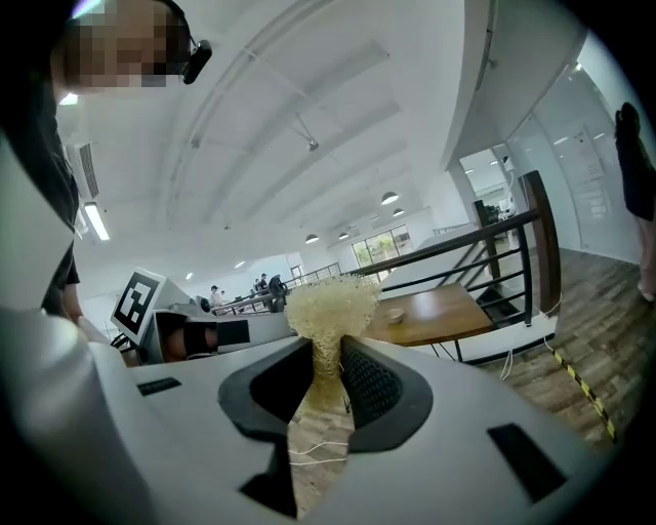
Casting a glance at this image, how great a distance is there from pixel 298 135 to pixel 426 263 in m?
3.474

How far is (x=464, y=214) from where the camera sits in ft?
8.719

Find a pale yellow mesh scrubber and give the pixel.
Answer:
(330, 301)

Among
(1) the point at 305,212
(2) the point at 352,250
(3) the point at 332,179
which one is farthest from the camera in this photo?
(2) the point at 352,250

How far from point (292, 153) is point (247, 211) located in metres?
2.613

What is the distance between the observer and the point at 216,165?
2475mm

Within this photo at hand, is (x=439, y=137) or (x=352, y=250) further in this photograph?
(x=352, y=250)

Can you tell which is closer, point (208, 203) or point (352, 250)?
point (208, 203)

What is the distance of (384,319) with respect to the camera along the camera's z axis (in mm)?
875

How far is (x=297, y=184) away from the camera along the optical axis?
432.7cm

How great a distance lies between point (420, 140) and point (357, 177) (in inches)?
106.20

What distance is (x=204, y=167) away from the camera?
7.712ft

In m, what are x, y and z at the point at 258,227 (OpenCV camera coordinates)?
(-2.640, -1.298, 5.660)

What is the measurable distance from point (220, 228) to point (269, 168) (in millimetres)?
2931

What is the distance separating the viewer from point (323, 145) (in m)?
3.159

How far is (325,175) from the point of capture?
434.8 cm

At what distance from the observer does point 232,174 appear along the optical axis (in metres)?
2.935

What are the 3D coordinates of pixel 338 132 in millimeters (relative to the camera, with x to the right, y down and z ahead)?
(275, -2884, 2895)
